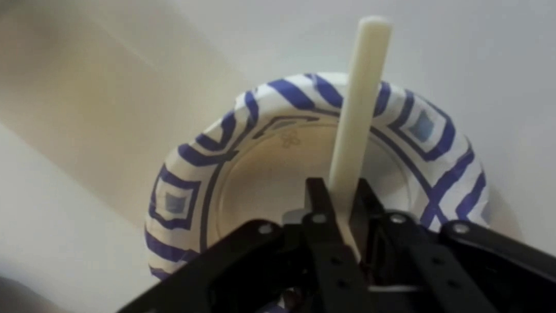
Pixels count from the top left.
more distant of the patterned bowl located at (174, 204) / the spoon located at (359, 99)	the patterned bowl
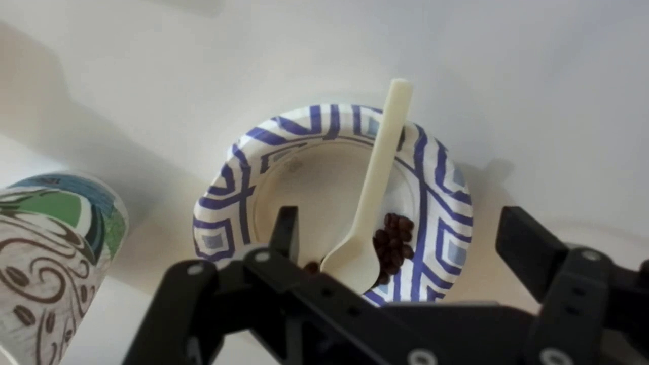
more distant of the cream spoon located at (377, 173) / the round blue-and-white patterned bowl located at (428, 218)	the round blue-and-white patterned bowl
